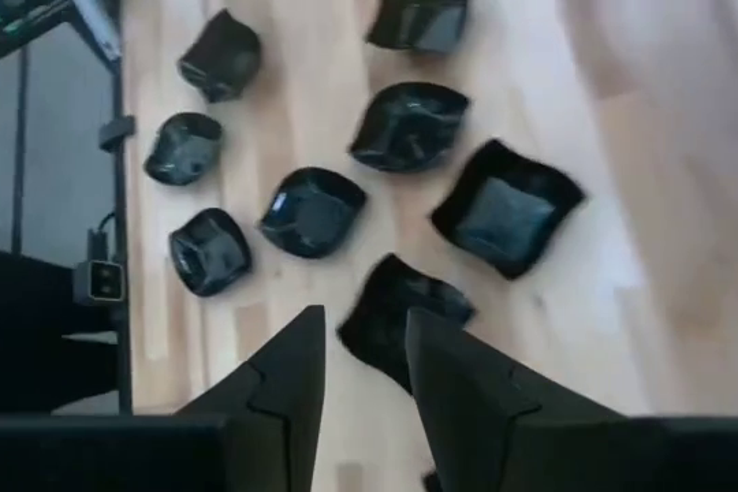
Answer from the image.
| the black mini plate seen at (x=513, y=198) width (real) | 8.3 cm |
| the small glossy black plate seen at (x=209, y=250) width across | 7.7 cm |
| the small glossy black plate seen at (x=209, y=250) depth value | 44.7 cm |
